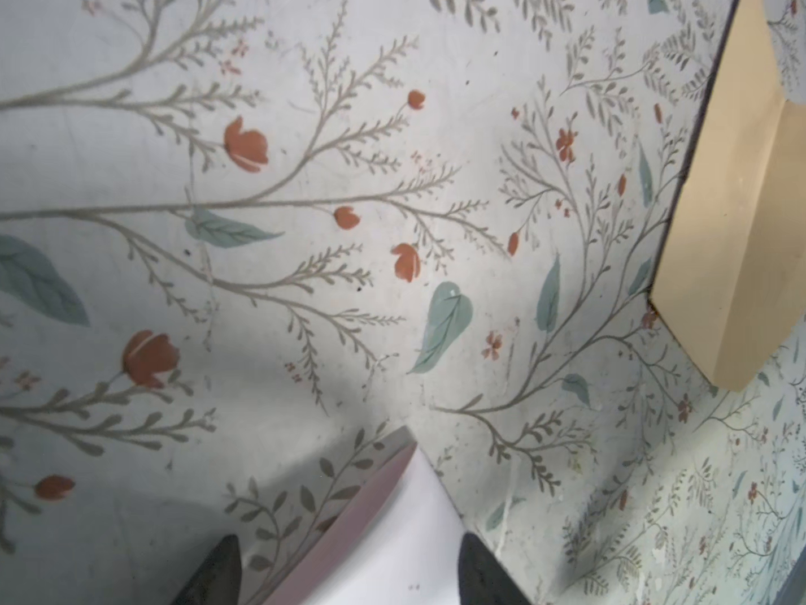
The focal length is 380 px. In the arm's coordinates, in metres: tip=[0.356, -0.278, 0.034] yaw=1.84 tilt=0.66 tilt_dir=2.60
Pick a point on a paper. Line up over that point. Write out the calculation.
Paper: pixel (752, 253)
Spot straight below the gripper: (312, 526)
Error right in the picture: about 0.334 m
Error up in the picture: about 0.103 m
Picture right, in the arm's axes = (cos(yaw), sin(yaw)) = (cos(1.84), sin(1.84)) = (-0.266, 0.964)
Picture up, in the arm's axes = (-sin(yaw), cos(yaw)) = (-0.964, -0.266)
Move = error right * picture right + error up * picture up = 0.334 * (-0.266, 0.964) + 0.103 * (-0.964, -0.266) = (-0.188, 0.295) m
Goal = tip + move = (0.356, -0.278) + (-0.188, 0.295) = (0.168, 0.017) m
Distance to move = sqrt((-0.188)^2 + 0.295^2) = 0.350 m
Lined up before the move (within 0.02 m)? 0.350 >= 0.02, so no
